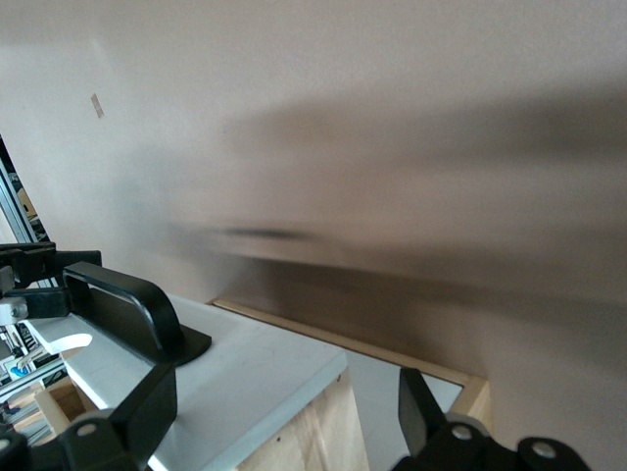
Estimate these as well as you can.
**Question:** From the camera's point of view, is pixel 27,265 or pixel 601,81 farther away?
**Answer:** pixel 27,265

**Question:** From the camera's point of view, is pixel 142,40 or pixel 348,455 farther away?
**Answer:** pixel 142,40

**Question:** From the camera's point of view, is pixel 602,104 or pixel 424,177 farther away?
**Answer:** pixel 424,177

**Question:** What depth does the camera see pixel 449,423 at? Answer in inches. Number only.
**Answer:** 4.3

